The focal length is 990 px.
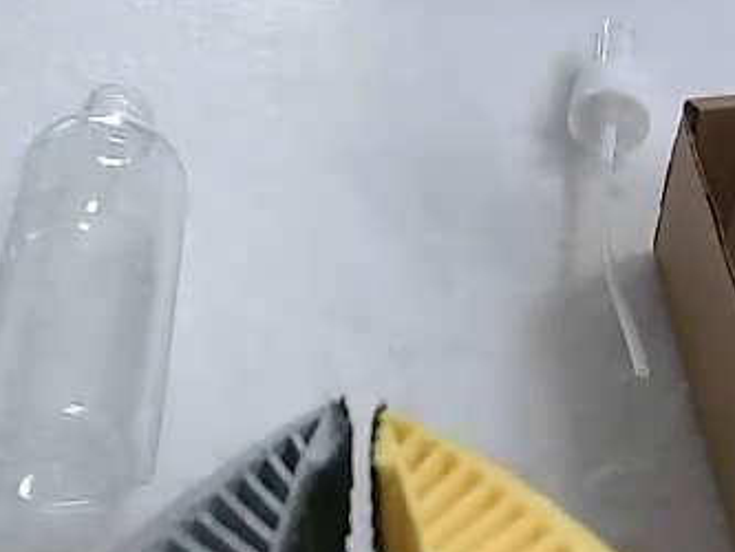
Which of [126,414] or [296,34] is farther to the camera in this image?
[296,34]

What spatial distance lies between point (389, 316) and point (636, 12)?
0.152 meters

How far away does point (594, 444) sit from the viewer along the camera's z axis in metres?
0.227

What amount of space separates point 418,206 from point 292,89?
0.065 meters

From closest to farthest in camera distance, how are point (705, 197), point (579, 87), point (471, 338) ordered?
point (705, 197), point (471, 338), point (579, 87)

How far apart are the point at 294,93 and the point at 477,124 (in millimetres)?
59

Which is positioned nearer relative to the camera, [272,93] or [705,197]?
[705,197]

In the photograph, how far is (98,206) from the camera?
28.5 centimetres

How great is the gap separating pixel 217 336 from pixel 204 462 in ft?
0.116

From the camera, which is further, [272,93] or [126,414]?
[272,93]

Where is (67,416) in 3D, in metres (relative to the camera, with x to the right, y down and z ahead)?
(-0.070, 0.033, 0.242)

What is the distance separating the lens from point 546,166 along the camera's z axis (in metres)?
0.285

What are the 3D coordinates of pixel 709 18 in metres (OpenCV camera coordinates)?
(0.115, -0.086, 0.325)

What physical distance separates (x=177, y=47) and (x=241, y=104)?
0.039 metres

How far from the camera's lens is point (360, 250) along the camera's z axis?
0.269 metres

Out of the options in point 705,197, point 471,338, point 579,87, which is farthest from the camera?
point 579,87

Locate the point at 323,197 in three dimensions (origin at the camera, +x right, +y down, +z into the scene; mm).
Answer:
(-12, -22, 282)

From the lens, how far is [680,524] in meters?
0.213

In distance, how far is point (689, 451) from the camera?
0.735 ft

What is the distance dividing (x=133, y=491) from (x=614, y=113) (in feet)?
0.560

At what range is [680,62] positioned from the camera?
0.311 metres

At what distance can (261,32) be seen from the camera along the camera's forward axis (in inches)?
13.16

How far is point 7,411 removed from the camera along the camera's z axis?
0.243 m
